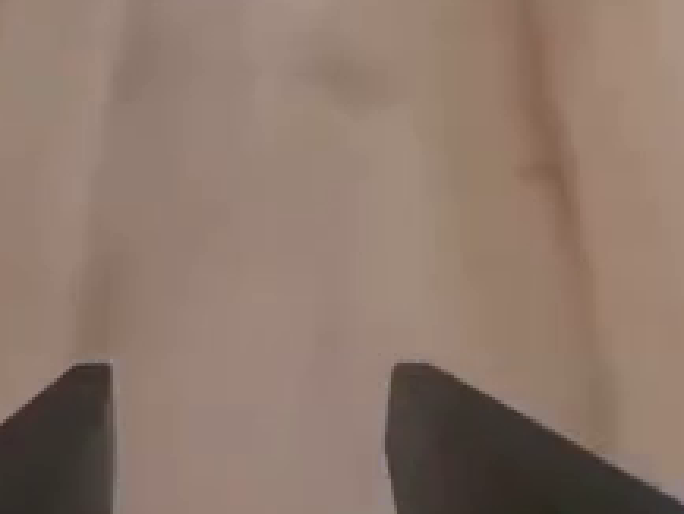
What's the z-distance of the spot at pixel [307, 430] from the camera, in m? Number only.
0.263
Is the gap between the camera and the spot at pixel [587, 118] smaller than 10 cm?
No.
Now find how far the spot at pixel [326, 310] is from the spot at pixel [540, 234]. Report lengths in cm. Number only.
6.6
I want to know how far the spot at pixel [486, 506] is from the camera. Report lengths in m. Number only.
0.085
